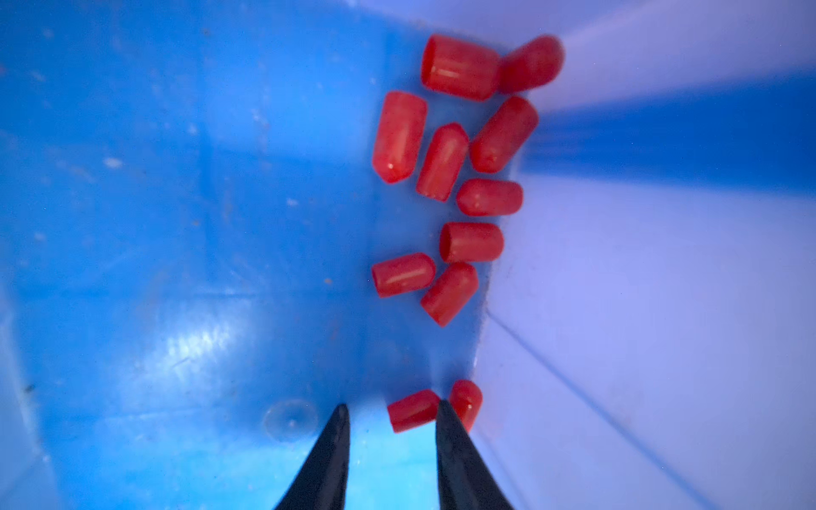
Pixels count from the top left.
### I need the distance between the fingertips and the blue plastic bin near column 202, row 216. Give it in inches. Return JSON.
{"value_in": 3.2}

